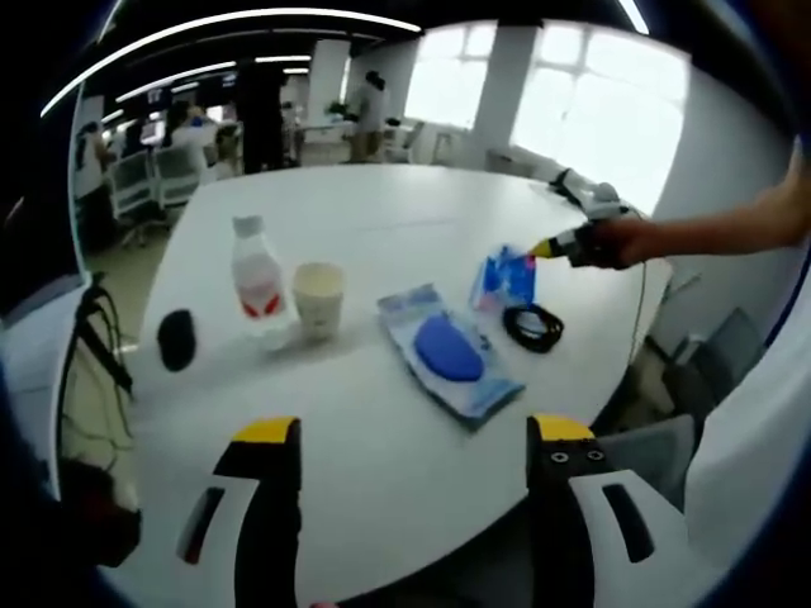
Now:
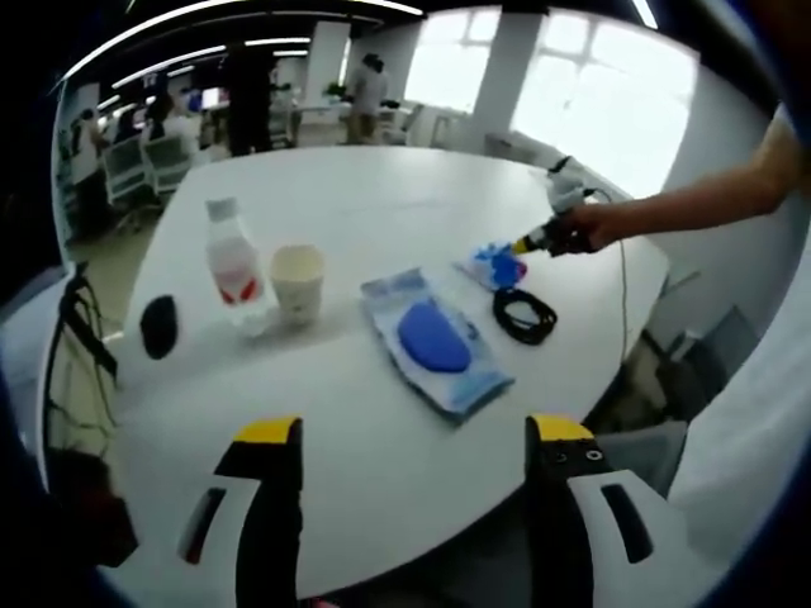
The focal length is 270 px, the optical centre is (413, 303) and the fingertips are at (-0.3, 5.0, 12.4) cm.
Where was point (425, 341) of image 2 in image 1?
[440, 352]
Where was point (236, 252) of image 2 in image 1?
[261, 268]
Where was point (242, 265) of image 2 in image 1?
[268, 280]
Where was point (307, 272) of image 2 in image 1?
[327, 288]
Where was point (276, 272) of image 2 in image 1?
[298, 288]
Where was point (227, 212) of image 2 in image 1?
[253, 228]
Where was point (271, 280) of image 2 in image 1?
[294, 295]
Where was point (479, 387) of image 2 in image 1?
[493, 395]
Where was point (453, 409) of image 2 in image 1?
[471, 415]
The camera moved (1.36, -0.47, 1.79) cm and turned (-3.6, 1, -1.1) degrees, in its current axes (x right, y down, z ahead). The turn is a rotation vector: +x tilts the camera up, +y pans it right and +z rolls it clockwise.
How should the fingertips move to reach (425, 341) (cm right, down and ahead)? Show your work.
Match in image 1: (440, 352)
Lens distortion: small
With the camera's turn undone = (440, 352) rotated by (3.6, -1, 1.1) degrees = (434, 335)
Shift in x = 434 - 425 = 9 px, too small to triangulate
Depth by eye ≈ 33.2 cm
Right of the camera = (x - centre x) · depth / focal length = (425 - 413) · 33.2 / 270 = 1.5 cm
Down from the camera = (y - centre y) · depth / focal length = (341 - 303) · 33.2 / 270 = 4.7 cm
Offset = (right, down, depth) - fingertips = (1.5, 4.7, 33.2) - (-0.3, 5.0, 12.4) = (1.8, -0.3, 20.8) cm
Between the fingers? no
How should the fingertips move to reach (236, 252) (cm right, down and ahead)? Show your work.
Match in image 1: (261, 268)
Lens distortion: too large to triangulate
Depth by eye ≈ 21.2 cm
Right of the camera ≈ -16.8 cm
Down from the camera ≈ -4.8 cm
Offset = (right, down, depth) - fingertips = (-16.8, -4.8, 21.2) - (-0.3, 5.0, 12.4) = (-16.5, -9.8, 8.8) cm
Between the fingers? no
